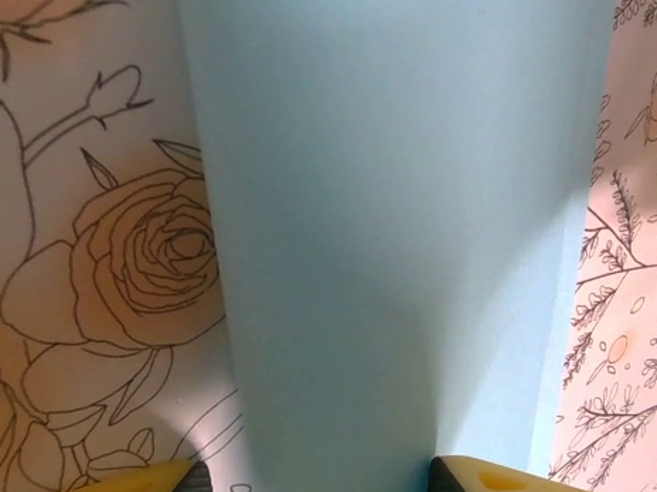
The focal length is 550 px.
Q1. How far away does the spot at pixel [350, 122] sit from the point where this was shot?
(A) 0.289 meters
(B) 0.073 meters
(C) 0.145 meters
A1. B

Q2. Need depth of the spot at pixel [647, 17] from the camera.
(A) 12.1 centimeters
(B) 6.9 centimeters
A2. A

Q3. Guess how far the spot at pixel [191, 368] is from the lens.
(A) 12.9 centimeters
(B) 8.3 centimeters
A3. B

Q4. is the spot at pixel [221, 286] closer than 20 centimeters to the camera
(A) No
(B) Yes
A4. B

